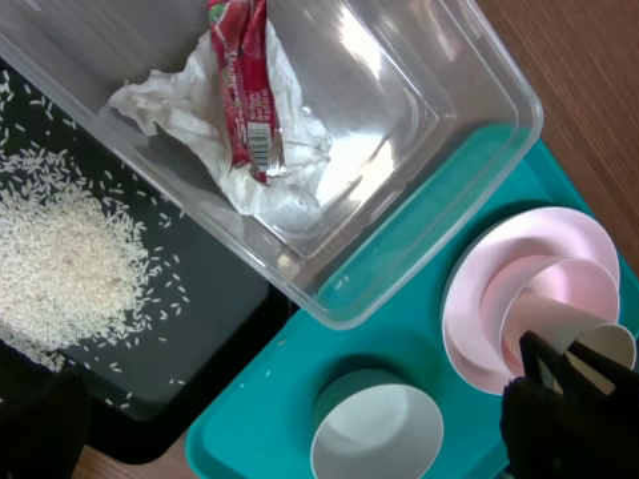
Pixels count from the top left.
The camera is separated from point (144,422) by 35.7cm.
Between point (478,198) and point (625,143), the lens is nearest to point (478,198).
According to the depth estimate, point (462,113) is 34.2cm from the camera.
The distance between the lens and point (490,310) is 38.6cm.
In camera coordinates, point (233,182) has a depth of 28.4cm.
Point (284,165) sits 28.7cm from the camera.
